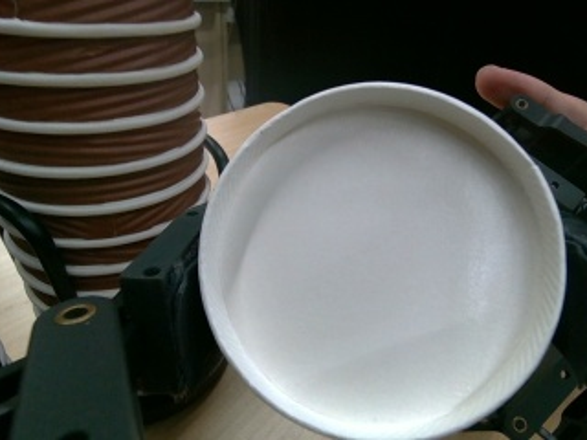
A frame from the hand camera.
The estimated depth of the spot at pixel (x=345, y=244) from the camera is 3.4 inches.
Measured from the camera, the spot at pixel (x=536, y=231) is 3.0 inches away.
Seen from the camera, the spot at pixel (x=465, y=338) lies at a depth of 3.1 inches.
